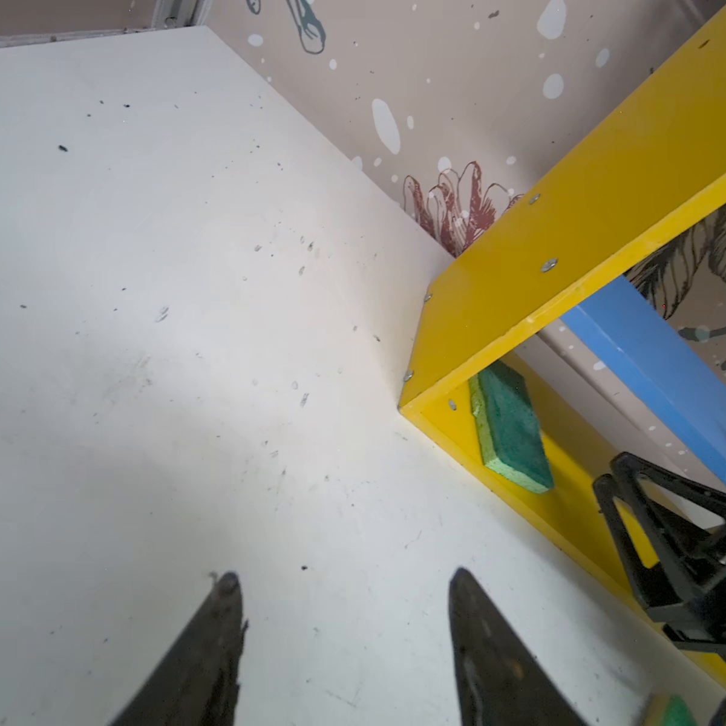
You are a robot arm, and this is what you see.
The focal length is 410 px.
how far is the green sponge @ (513, 457) off the gripper centerline, left or right? Report lengths in metres. Tell me briefly.
0.134 m to the right to line up with the green sponge @ (513, 457).

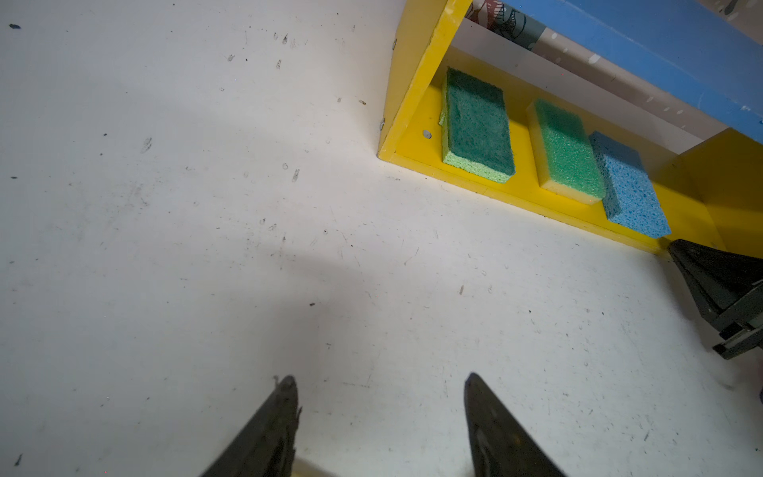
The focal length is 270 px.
how far is the blue sponge @ (632, 204) off the gripper centerline, left or right? Report lengths in metres. Tell me briefly.
0.285 m to the right to line up with the blue sponge @ (632, 204).

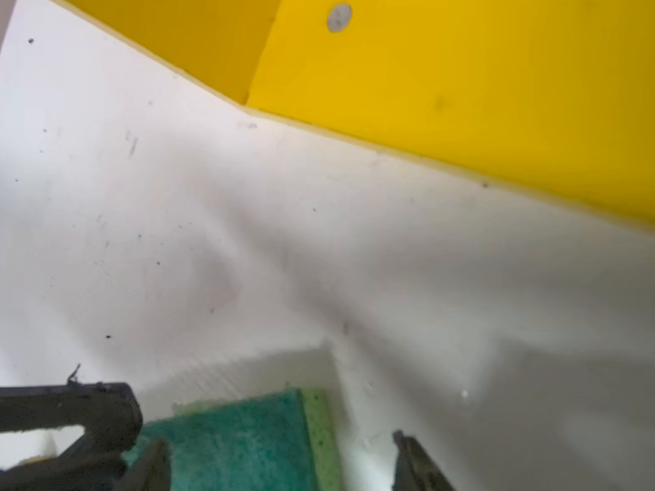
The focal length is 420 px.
how far is the yellow underside @ (615, 35) off the gripper centerline, left or right? Report lengths in metres. Tell me briefly.
0.076 m to the right to line up with the yellow underside @ (615, 35).

